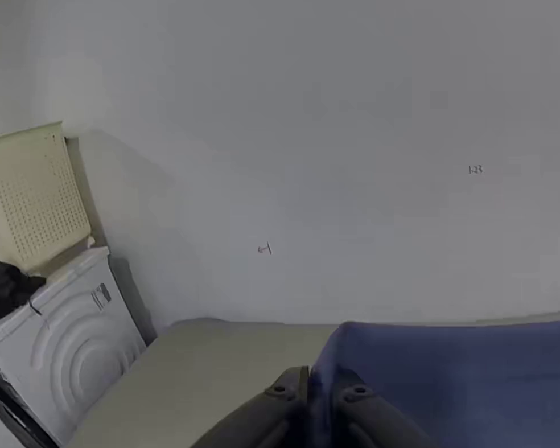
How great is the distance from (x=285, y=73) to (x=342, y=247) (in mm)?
520

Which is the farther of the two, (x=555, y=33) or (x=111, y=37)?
(x=111, y=37)

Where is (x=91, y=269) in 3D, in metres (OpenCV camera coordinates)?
(-0.669, 0.151, 1.021)

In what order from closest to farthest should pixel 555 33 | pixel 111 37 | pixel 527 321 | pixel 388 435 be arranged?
pixel 388 435 → pixel 555 33 → pixel 527 321 → pixel 111 37

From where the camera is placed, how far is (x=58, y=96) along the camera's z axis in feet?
3.54

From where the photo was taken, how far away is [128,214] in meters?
1.15

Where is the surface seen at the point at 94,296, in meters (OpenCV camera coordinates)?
(-0.663, 0.244, 1.012)

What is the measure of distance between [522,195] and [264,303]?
89.1 cm

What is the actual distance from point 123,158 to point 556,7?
143.2cm

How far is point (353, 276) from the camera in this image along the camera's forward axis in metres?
0.96

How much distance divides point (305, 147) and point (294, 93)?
15.0cm

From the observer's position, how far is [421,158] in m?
0.78

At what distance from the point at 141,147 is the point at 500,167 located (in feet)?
3.63

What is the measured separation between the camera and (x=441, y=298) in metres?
0.89

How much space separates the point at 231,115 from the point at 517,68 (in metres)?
0.80

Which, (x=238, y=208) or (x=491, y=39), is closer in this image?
(x=491, y=39)

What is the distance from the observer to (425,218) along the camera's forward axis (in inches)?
32.69

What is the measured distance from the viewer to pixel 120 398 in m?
0.81

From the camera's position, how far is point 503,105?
0.66 metres

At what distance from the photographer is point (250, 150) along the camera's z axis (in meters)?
0.92

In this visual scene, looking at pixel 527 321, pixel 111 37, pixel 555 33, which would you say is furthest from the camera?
pixel 111 37

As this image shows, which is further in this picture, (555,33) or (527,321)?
(527,321)

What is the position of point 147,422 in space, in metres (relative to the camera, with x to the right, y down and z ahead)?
(-0.371, 0.520, 0.716)
